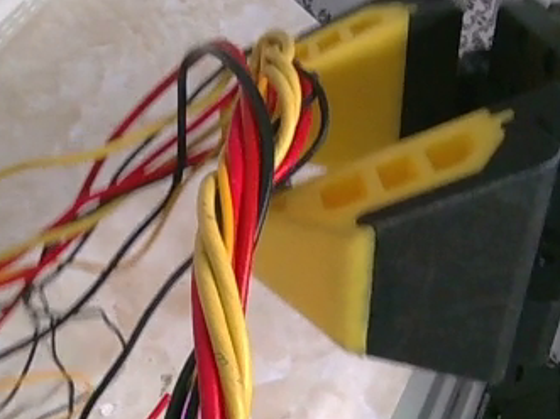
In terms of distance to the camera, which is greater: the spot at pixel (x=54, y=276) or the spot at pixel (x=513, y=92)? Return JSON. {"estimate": "spot at pixel (x=54, y=276)"}
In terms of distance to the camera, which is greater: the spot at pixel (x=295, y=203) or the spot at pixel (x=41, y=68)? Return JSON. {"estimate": "spot at pixel (x=41, y=68)"}
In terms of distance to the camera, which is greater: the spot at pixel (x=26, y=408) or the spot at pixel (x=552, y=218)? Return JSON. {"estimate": "spot at pixel (x=26, y=408)"}
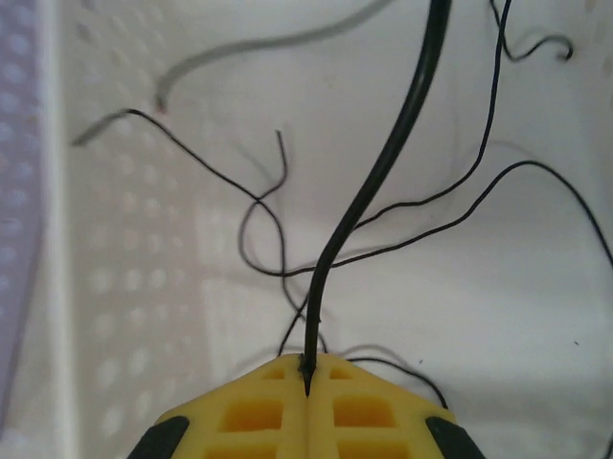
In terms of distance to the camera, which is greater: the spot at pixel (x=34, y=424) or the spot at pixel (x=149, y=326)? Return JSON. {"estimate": "spot at pixel (x=34, y=424)"}
